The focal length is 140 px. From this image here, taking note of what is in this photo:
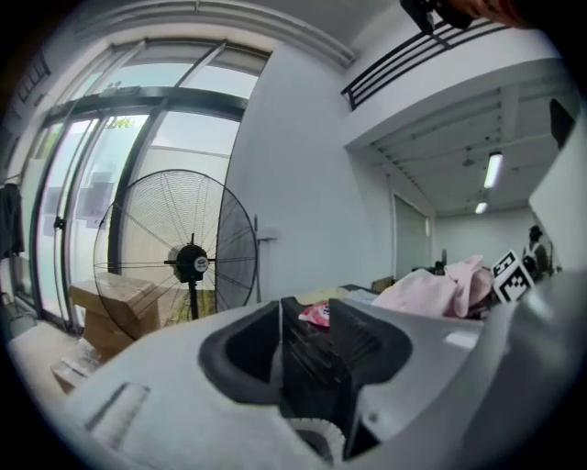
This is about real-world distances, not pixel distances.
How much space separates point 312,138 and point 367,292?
147.5 cm

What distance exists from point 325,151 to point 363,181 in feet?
2.262

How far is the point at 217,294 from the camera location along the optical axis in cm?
81.4

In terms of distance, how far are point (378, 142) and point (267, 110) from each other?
1.585 m

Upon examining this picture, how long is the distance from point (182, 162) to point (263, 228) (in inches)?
40.24

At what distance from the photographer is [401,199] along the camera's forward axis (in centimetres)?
235.7

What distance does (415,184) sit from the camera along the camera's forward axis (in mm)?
2634

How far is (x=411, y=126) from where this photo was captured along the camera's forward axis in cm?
117.1

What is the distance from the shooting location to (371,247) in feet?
5.502

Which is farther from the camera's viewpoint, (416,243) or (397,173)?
(416,243)

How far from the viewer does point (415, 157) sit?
5.630ft

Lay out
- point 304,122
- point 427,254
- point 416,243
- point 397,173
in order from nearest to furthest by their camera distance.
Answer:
point 304,122
point 397,173
point 416,243
point 427,254

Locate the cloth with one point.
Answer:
[431,289]

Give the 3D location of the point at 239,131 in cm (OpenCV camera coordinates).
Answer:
(-47.7, -81.3, 91.2)

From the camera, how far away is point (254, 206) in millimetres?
970

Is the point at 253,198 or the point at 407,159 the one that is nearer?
the point at 253,198

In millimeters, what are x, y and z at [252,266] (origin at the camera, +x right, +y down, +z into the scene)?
(-333, 239, 943)

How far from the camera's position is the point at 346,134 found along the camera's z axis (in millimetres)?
1469
